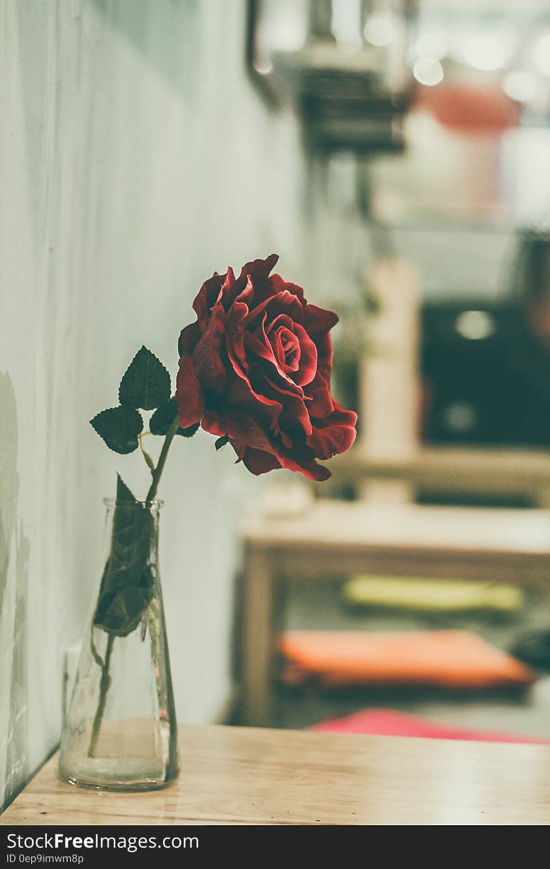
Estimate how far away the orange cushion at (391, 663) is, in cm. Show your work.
Edge pixels: (283, 673), (532, 673)
Actual size: about 28.8 cm
Size in the image = 532 - 283 = 249 px
Focal length: about 2140 px
Distance = focal length * actual size / size in the image = 2140 * 28.8 / 249 = 247.5 cm
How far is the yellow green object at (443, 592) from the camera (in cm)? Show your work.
Edge pixels: (342, 592), (523, 601)
Actual size: about 27.2 cm
Size in the image = sqrt((523 - 342)^2 + (601 - 592)^2) = 181 px
Distance = focal length * actual size / size in the image = 2140 * 27.2 / 181 = 321.6 cm
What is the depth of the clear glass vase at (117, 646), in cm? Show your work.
Edge pixels: (119, 500), (117, 790)
Actual size: about 14.6 cm
Size in the image = sqrt((119 - 117)^2 + (790 - 500)^2) = 290 px
Distance = focal length * actual size / size in the image = 2140 * 14.6 / 290 = 107.7 cm
